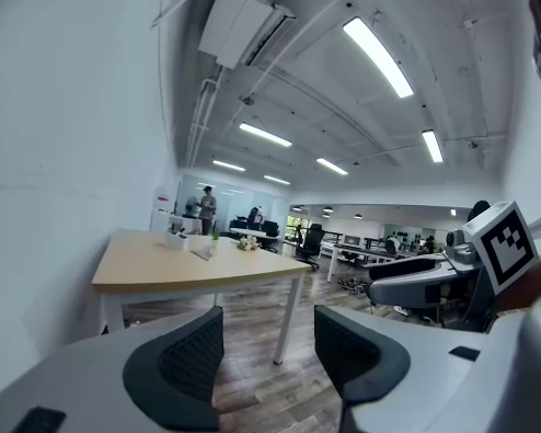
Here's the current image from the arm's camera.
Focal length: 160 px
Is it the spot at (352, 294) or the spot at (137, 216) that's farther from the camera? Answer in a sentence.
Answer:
Between the spot at (352, 294) and the spot at (137, 216), the more distant from the lens is the spot at (352, 294).
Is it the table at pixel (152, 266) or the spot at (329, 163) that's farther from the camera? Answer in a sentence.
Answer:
Between the table at pixel (152, 266) and the spot at (329, 163), the more distant from the lens is the spot at (329, 163).
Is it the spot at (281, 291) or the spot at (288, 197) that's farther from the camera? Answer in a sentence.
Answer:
Between the spot at (281, 291) and the spot at (288, 197), the more distant from the lens is the spot at (288, 197).
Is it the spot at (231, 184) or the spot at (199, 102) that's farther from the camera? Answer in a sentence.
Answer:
Between the spot at (231, 184) and the spot at (199, 102), the more distant from the lens is the spot at (231, 184).
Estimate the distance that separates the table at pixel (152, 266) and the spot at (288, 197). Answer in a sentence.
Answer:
The straight-line distance between the table at pixel (152, 266) and the spot at (288, 197) is 553 centimeters.
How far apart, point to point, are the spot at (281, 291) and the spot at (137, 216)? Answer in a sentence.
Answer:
As the crow flies, the spot at (281, 291) to the spot at (137, 216) is 224 centimeters.
